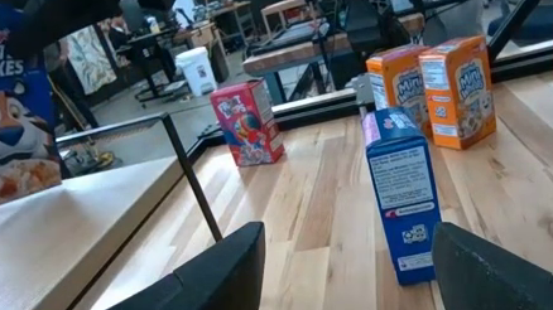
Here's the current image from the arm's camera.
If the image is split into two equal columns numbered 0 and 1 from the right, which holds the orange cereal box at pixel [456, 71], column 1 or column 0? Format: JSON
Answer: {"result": "column 0"}
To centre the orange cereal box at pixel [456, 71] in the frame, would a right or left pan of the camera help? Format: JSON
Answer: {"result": "right"}
